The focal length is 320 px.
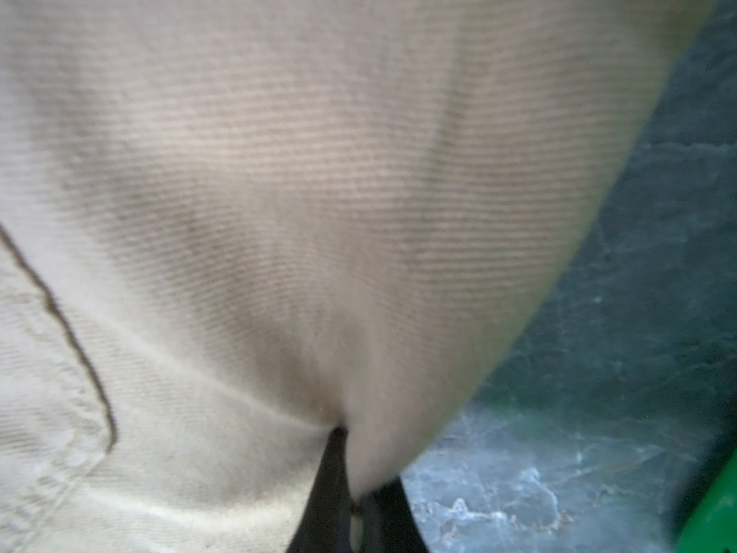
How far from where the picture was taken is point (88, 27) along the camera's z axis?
0.160 ft

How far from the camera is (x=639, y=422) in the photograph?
9.3 centimetres

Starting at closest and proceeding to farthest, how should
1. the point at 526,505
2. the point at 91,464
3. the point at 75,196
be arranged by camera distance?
the point at 75,196 < the point at 91,464 < the point at 526,505

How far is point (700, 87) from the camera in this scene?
0.221 feet

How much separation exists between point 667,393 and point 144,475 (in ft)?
0.477

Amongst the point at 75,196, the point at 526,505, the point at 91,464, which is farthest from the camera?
the point at 526,505

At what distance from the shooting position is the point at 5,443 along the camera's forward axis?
83 millimetres

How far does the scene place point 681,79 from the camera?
0.067m

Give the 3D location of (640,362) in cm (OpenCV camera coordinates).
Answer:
(7.1, 2.1, 8.7)

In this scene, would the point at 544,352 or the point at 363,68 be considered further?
the point at 544,352

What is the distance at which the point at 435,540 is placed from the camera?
11.1cm

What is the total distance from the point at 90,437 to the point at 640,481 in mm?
158

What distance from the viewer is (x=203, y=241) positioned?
6.1 cm

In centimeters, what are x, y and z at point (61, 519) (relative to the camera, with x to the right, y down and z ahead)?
(-9.5, 7.0, 9.2)

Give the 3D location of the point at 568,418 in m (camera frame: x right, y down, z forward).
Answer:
(0.056, 0.037, 0.093)

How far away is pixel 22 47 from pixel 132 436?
0.272ft

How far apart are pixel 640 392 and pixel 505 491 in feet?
0.155

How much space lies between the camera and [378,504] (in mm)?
66

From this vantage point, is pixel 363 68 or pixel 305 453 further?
pixel 305 453

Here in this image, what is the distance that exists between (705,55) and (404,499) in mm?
104

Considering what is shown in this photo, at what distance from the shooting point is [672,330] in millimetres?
84

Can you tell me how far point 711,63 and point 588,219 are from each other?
3.4 cm
